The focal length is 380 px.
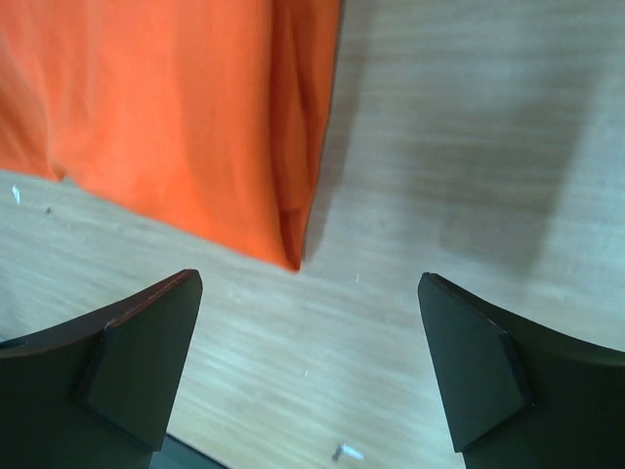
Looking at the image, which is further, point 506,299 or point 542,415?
point 506,299

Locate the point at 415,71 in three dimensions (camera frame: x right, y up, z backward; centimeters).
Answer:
(3.9, 6.2, -14.5)

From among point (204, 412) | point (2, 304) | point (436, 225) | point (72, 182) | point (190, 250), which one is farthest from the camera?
point (2, 304)

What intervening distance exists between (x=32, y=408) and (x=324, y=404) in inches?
7.93

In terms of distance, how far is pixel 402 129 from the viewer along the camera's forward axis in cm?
15.5

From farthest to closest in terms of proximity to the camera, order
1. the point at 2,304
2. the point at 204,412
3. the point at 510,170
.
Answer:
1. the point at 2,304
2. the point at 204,412
3. the point at 510,170

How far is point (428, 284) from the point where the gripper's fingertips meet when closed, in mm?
45

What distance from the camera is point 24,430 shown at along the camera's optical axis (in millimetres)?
63

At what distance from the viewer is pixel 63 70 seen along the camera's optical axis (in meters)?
0.198

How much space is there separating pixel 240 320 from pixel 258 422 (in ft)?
0.299

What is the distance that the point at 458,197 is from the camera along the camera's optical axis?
0.155 m

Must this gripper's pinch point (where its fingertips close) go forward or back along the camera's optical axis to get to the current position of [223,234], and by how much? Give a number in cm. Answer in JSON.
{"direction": "forward", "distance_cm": 4.3}

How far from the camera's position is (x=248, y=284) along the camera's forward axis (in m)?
0.233

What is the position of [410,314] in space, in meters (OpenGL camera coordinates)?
(0.047, -0.039, -0.186)

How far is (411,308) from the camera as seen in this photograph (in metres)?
0.184

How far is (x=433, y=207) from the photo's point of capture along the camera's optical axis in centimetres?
16.1

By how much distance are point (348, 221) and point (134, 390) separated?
11.6 cm

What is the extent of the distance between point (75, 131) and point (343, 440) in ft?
0.799

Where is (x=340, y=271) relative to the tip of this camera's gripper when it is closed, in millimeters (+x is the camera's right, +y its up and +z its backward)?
(16, -1, -47)

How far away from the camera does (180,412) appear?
33.8 centimetres

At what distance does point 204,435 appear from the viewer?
0.332 meters

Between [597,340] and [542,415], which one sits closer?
[542,415]

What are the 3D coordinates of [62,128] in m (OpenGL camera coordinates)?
(-0.140, 0.059, -0.210)

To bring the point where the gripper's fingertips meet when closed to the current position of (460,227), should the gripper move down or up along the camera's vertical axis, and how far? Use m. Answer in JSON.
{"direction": "up", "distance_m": 0.021}

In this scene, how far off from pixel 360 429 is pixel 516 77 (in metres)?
0.206

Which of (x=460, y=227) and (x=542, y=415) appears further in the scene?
(x=460, y=227)

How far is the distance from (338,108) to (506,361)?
0.395 ft
